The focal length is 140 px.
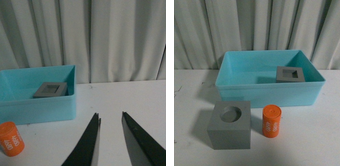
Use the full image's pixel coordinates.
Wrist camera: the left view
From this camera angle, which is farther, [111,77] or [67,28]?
[111,77]

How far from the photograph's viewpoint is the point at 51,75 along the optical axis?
615 millimetres

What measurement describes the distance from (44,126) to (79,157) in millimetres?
417

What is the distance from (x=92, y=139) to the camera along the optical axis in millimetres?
71

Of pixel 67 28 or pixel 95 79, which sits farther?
pixel 95 79

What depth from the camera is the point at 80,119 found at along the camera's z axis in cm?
46.2

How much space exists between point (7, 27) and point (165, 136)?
656 mm

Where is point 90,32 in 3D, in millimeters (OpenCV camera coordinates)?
(30, -192, 523)

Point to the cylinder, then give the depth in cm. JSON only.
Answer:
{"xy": [9, 138], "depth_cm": 33.0}

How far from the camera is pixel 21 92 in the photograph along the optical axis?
627 mm

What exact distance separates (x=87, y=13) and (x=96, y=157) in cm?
51.2

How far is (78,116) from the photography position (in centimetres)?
47.3

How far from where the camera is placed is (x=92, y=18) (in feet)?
1.607

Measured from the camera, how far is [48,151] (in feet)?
1.208

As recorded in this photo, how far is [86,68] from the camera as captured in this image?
2.023ft

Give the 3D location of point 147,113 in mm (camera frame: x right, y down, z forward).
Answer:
(224, 106, 457)

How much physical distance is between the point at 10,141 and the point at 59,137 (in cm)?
12.6

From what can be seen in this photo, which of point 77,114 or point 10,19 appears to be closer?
point 77,114
